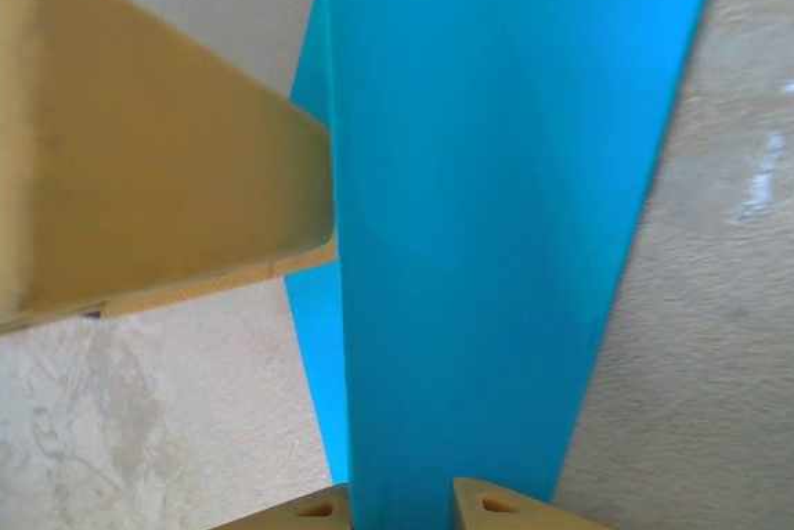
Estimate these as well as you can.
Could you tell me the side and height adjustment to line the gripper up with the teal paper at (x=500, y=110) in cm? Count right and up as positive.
[+1.4, +6.1]
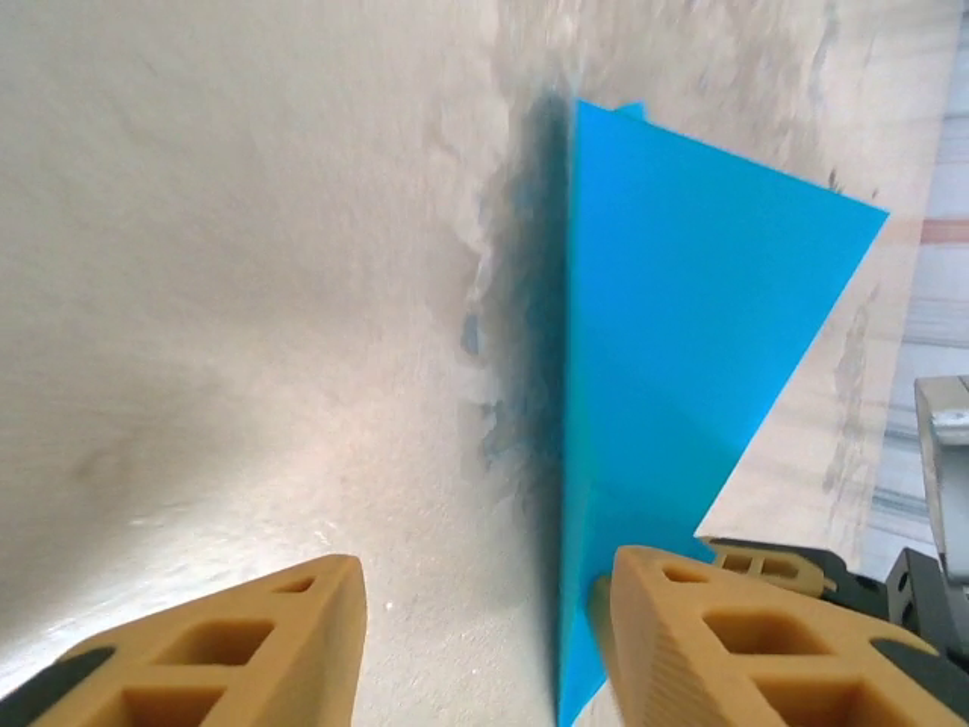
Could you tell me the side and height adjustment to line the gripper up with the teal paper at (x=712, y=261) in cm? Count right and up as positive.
[+5.5, +3.1]
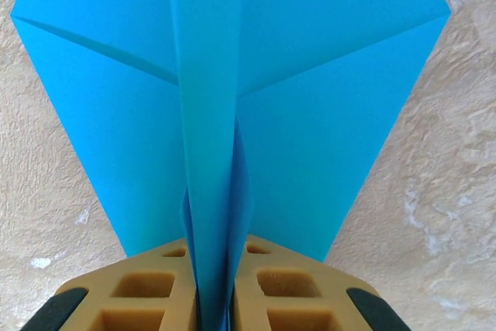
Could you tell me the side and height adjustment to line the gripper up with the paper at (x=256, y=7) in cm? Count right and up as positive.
[+0.8, +6.2]
